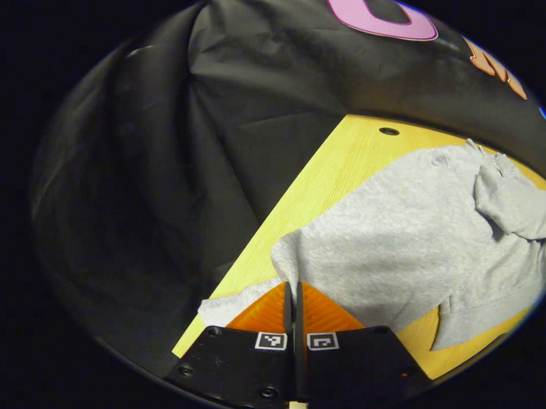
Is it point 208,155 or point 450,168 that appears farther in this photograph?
point 208,155

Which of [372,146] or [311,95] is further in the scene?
[311,95]

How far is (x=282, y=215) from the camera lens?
0.259 metres

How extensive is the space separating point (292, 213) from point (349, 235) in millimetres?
92

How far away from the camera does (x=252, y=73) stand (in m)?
0.419

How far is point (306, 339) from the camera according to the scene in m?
0.061

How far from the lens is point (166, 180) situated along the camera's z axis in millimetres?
480

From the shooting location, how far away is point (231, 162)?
66.8 cm

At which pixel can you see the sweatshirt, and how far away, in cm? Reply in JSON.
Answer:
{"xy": [400, 238], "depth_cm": 16.1}

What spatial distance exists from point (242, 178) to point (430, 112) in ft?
2.415

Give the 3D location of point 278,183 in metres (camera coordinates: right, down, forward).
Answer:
(0.023, -0.098, 0.728)

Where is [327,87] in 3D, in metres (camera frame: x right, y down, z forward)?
(0.150, -0.410, 0.431)

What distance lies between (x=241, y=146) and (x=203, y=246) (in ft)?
1.469

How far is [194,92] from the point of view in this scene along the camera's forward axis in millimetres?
434

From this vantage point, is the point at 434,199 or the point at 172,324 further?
the point at 172,324

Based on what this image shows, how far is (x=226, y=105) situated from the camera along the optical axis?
19.99 inches

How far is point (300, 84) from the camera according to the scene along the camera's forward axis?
0.440 meters

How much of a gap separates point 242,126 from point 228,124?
0.049m
